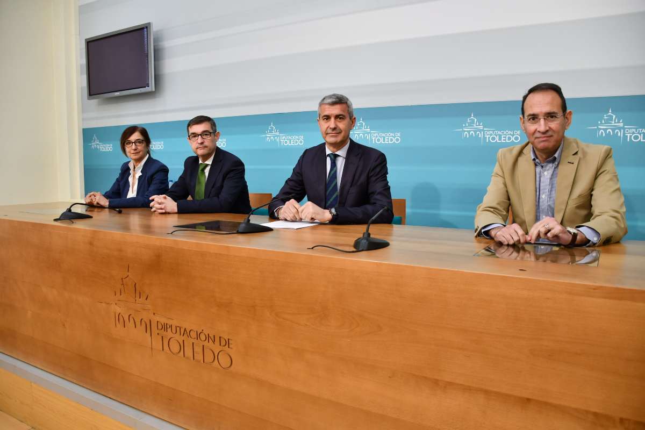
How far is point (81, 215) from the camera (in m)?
1.886
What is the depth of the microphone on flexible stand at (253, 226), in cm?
151.2
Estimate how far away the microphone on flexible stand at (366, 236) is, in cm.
119.1
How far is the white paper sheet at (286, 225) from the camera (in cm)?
178.1
